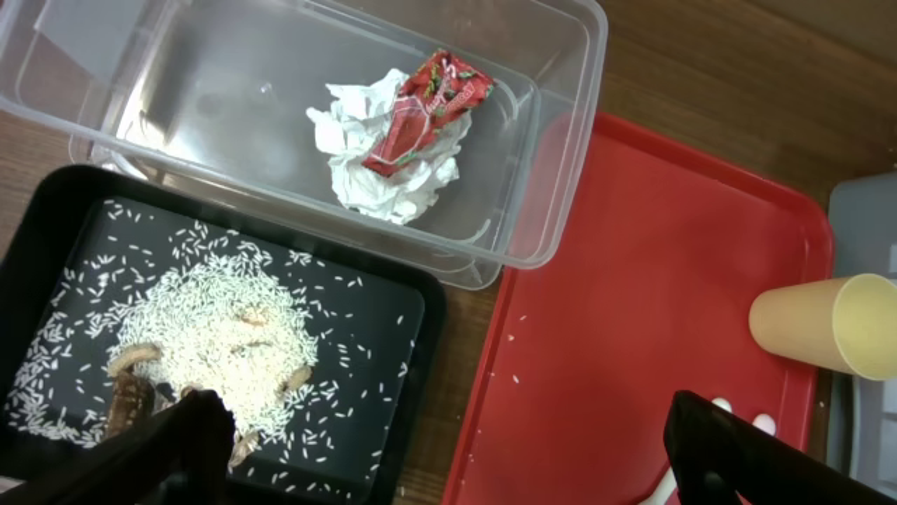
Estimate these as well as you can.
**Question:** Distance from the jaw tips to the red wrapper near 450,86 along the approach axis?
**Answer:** approximately 305 mm

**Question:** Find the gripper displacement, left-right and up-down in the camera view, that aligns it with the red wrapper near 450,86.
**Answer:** 1 mm to the right / 34 mm up

